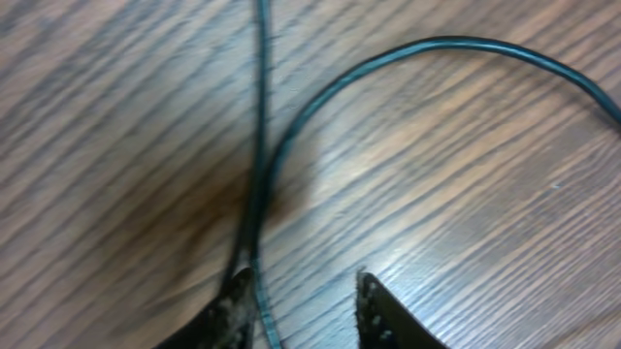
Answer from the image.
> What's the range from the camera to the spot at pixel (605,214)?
About 158 mm
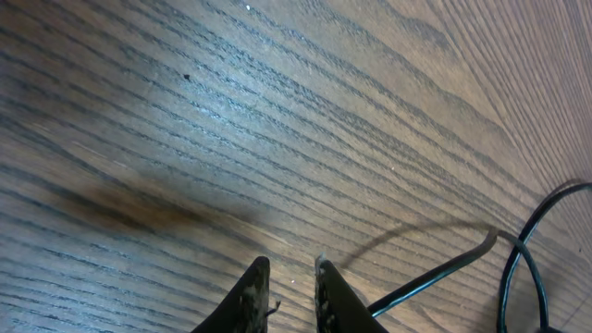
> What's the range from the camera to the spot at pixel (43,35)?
About 75 mm
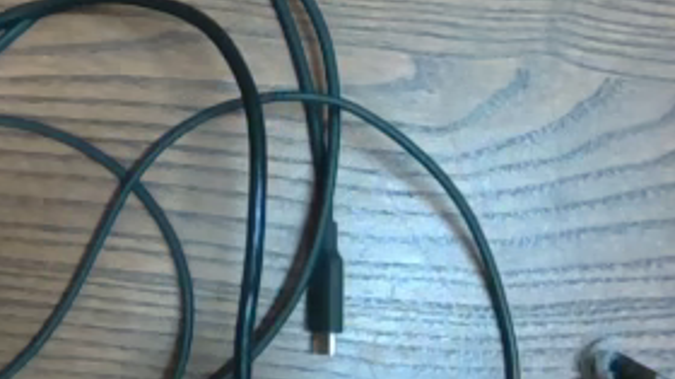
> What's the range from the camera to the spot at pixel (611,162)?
About 282 mm
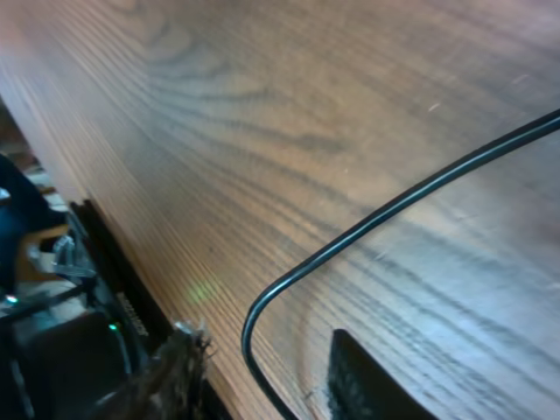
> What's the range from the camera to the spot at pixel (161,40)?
About 230 mm
